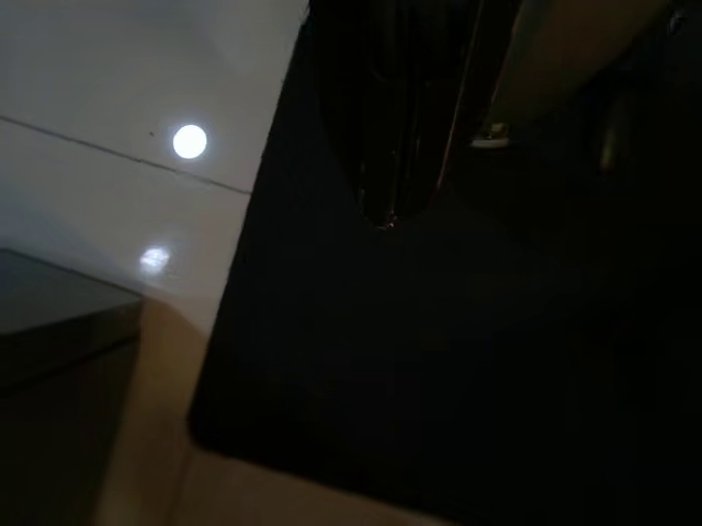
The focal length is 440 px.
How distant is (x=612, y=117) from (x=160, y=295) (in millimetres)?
702

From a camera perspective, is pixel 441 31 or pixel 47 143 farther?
pixel 47 143

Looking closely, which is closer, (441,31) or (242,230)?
(441,31)

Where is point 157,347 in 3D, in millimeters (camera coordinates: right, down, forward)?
(-297, 120, 670)

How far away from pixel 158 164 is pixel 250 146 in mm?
145

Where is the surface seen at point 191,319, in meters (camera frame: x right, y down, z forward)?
(-0.243, 0.075, 0.666)

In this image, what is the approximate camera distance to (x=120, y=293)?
2.040ft

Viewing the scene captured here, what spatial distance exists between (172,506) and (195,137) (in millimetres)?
588

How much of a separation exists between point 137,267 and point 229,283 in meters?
0.15

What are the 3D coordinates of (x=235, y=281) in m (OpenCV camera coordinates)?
(-0.173, 0.016, 0.655)

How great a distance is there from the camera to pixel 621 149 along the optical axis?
1.987 ft

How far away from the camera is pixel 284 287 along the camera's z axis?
25.69 inches

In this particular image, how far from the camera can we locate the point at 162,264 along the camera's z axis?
663mm

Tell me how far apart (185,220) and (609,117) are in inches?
24.65

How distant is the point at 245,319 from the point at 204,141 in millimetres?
274

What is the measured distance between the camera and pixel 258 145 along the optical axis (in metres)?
0.65

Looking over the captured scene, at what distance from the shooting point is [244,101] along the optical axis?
648 mm

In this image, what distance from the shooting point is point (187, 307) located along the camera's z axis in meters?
0.67

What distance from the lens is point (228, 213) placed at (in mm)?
658

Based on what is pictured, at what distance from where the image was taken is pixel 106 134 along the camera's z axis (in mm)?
664
